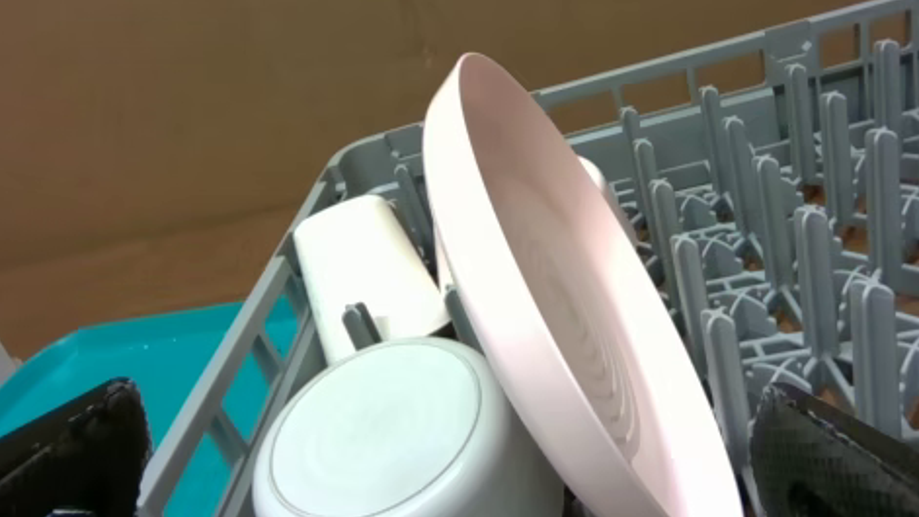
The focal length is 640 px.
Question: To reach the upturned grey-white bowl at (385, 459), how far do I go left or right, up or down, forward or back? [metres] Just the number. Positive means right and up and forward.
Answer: -0.021, -0.098, +0.080

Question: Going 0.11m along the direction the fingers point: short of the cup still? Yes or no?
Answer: Yes.

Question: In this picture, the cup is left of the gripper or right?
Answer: left

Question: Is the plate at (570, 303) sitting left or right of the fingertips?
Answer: right

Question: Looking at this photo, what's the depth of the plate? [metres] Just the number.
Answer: 0.259

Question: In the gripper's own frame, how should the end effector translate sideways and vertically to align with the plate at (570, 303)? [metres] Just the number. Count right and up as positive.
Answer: +0.050, -0.081

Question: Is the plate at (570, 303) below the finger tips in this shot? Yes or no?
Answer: No.

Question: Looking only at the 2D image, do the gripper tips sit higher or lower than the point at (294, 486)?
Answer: Higher.

